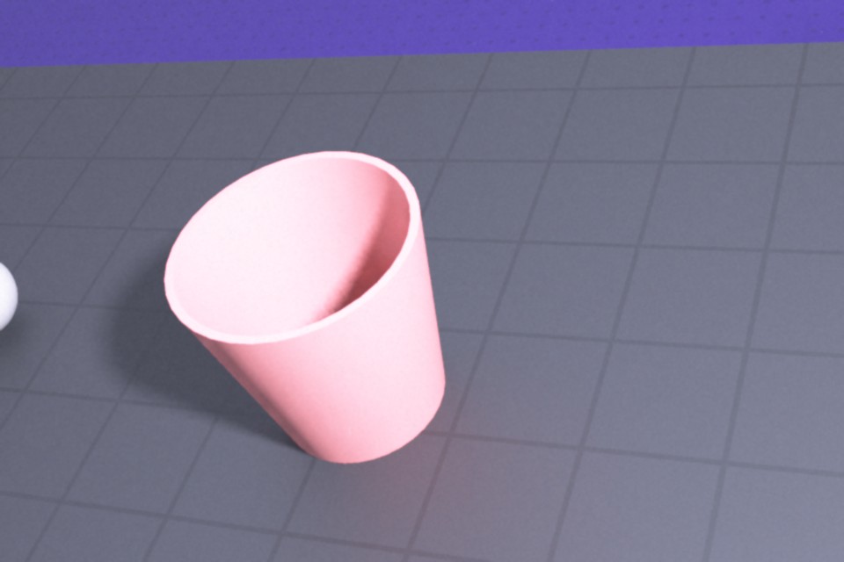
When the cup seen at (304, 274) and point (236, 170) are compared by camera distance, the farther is point (236, 170).
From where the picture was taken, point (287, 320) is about 48.2 centimeters away.
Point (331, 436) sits 44.3 centimeters from the camera.
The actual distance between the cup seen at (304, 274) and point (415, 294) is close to 7.5 centimeters.
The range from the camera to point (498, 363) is 47.2 centimeters.
